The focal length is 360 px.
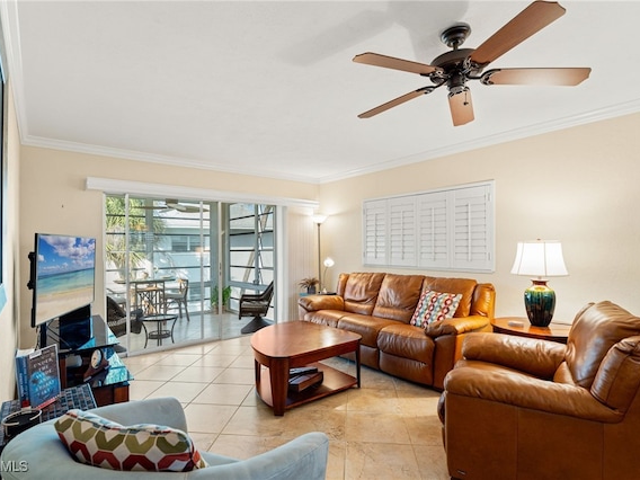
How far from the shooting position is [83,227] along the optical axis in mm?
3807

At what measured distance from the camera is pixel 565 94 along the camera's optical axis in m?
2.76

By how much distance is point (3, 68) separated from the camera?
161cm

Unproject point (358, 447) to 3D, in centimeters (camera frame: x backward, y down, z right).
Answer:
(-233, 136, 25)

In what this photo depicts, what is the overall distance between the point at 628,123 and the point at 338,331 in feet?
9.93

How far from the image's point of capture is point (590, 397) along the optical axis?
1.66 meters

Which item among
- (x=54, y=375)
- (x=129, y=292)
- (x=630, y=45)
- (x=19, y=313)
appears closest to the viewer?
(x=54, y=375)

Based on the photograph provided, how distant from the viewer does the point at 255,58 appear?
2.11m

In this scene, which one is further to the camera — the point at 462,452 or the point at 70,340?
the point at 70,340

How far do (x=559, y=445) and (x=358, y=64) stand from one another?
228 centimetres

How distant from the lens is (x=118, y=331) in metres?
4.13

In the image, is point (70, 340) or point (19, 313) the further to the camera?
point (19, 313)

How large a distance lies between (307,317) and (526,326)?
2.36 meters

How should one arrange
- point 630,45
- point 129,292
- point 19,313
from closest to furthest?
point 630,45
point 19,313
point 129,292

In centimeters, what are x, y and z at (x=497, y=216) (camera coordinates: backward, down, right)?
(-378, -24, 186)

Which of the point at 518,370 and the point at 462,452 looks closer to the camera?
the point at 462,452

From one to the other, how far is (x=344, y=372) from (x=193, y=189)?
2.90 metres

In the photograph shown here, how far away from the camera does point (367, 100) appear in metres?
2.76

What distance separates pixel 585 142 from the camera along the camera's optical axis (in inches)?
127

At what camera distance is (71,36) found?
1.86 m

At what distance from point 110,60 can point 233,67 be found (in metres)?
0.72

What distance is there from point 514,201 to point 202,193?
12.0 ft

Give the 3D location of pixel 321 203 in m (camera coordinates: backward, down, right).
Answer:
(-5.89, -0.61, 0.02)
